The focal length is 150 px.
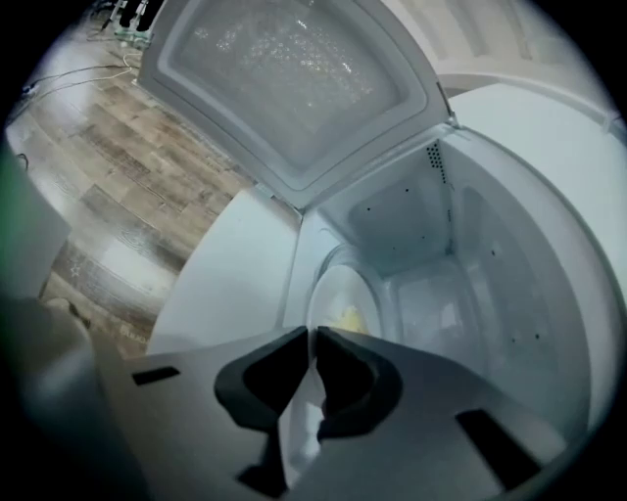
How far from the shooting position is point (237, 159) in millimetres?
161

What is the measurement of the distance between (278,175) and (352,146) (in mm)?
99

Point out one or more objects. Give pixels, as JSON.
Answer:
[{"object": "plate", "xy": [337, 293]}, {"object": "small yellow food", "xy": [348, 318]}]

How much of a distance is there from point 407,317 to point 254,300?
0.31 m

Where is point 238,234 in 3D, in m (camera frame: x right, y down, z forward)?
(-0.086, -0.020, 0.155)

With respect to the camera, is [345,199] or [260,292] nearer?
[260,292]

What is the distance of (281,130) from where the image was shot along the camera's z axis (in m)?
0.14

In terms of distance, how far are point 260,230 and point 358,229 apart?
0.488ft

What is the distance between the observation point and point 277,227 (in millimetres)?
198

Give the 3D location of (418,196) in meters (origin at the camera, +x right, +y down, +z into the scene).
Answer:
(0.139, -0.075, 0.168)

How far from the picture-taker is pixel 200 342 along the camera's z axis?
93 millimetres

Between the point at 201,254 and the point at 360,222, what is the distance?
209mm

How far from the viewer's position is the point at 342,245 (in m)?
0.21

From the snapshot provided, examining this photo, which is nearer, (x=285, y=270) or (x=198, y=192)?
(x=285, y=270)

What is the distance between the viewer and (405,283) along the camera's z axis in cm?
31.1

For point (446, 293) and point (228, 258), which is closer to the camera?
point (228, 258)

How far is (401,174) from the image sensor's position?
149 mm

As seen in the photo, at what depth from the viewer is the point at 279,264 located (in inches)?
7.00
